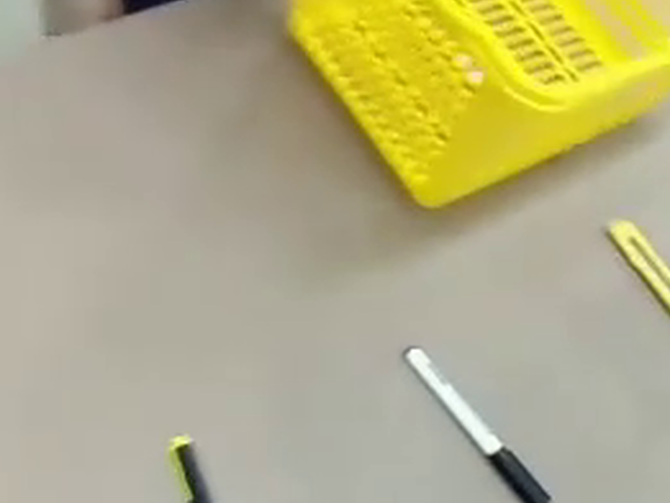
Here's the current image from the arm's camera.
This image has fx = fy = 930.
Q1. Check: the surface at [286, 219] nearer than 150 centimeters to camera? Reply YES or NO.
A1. YES.

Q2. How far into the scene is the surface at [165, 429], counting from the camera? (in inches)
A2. 21.2

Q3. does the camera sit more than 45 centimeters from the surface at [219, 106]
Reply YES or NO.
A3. YES.

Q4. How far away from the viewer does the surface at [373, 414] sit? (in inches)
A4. 23.0

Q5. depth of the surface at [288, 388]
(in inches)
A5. 22.6

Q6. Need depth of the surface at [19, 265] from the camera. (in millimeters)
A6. 561

